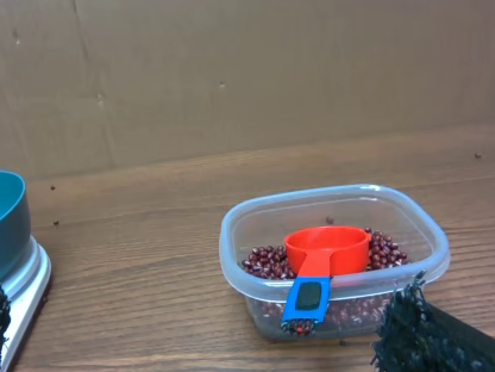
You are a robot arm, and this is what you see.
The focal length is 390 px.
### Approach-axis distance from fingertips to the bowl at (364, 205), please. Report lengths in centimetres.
22.2 cm.

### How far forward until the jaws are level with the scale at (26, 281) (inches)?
8.3 in.

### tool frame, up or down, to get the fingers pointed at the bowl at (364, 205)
Down.

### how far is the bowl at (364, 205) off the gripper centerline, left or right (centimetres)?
Right 14.3 cm.

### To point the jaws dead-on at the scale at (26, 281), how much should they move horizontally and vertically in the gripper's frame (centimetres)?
Left 16.3 cm; down 17.4 cm.

